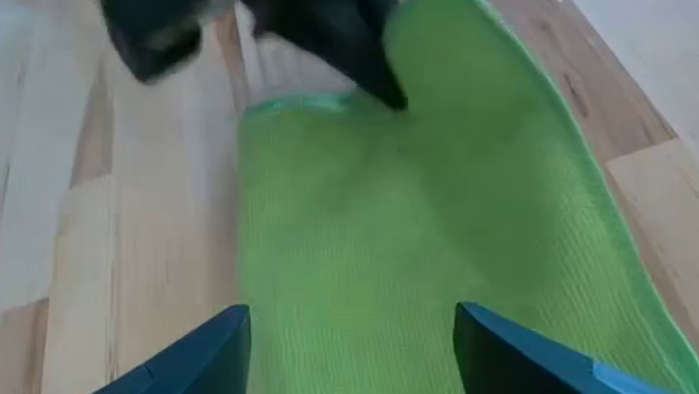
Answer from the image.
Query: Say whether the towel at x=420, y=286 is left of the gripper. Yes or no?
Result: No
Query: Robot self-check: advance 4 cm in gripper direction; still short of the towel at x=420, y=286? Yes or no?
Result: Yes
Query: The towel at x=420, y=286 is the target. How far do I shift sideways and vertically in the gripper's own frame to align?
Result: Right by 3.4 cm / down by 2.8 cm
